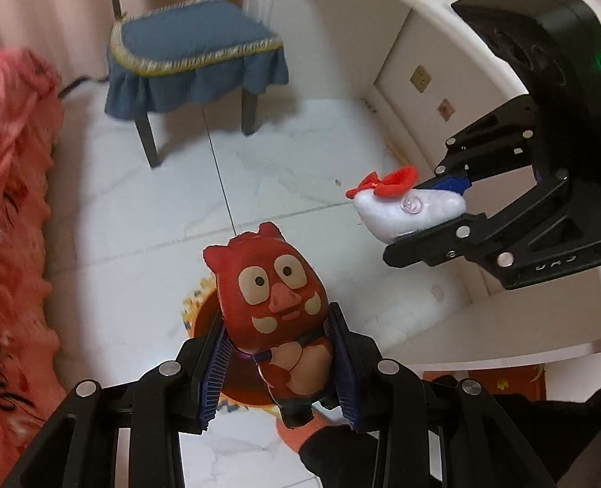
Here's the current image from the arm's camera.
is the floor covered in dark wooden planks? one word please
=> no
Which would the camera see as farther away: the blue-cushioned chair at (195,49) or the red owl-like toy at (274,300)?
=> blue-cushioned chair
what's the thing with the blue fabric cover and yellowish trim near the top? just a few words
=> a chair with a skirted seat cover
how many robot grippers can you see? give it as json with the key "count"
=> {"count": 2}
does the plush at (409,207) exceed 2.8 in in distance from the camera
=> Yes.
